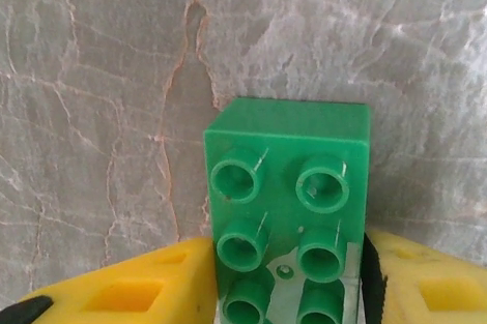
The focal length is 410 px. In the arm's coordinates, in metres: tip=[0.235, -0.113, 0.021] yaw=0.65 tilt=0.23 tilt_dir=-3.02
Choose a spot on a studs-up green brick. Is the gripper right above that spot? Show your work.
Studs-up green brick: at (286, 160)
Going straight down, the gripper lands at: (290, 255)
Offset right in the picture ~ 0.002 m
Offset up in the picture ~ 0.029 m
Picture right, in the arm's axes = (cos(yaw), sin(yaw)) = (cos(0.65), sin(0.65)) = (0.796, 0.605)
Picture up, in the arm's axes = (-sin(yaw), cos(yaw)) = (-0.605, 0.796)
Move = offset right * picture right + offset up * picture up = 0.002 * (0.796, 0.605) + 0.029 * (-0.605, 0.796) = (-0.016, 0.024) m
Target = tip + move = (0.235, -0.113) + (-0.016, 0.024) = (0.219, -0.089) m
Length of the move = sqrt((-0.016)**2 + 0.024**2) = 0.029 m
Lined up (within 0.02 m)? 0.029 >= 0.02, so no
